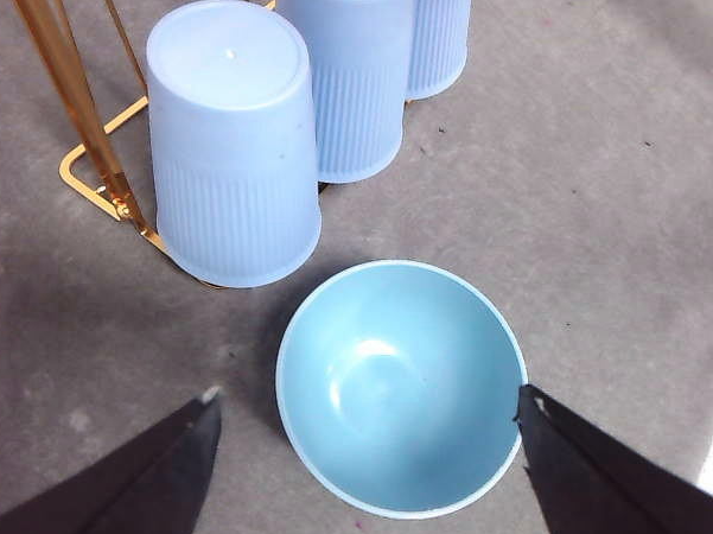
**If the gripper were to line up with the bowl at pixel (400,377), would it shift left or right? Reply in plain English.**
To line up with the bowl, the gripper must shift right.

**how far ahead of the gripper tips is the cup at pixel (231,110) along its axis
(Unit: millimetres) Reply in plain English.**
In the gripper's forward direction, the gap from the tips to the cup at pixel (231,110) measures 89 mm.

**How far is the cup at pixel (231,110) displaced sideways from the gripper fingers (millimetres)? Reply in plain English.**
Measured left/right from the fingertips, the cup at pixel (231,110) sits 49 mm left.

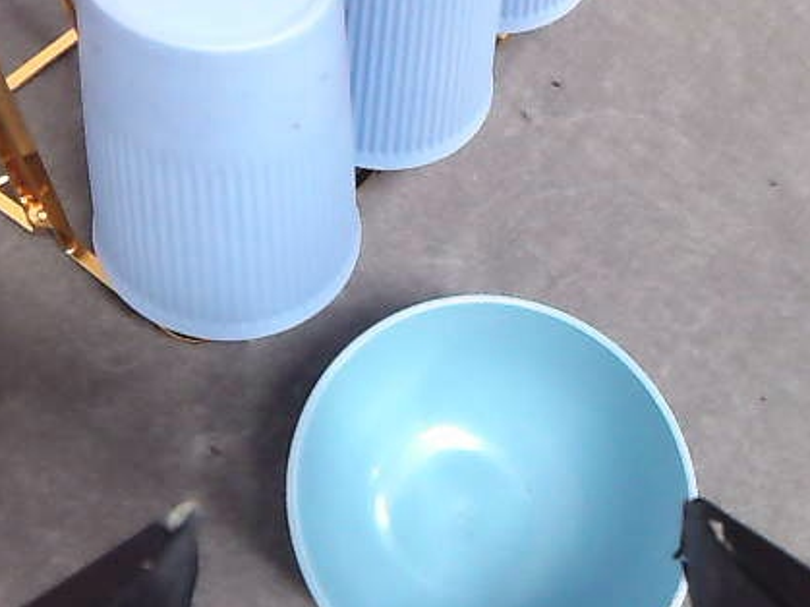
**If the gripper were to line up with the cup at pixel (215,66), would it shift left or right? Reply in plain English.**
To line up with the cup at pixel (215,66), the gripper must shift left.

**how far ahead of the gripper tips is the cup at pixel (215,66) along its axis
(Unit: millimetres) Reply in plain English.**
In the gripper's forward direction, the gap from the tips to the cup at pixel (215,66) measures 90 mm.

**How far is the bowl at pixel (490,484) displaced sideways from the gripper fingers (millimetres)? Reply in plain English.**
Measured left/right from the fingertips, the bowl sits 16 mm right.

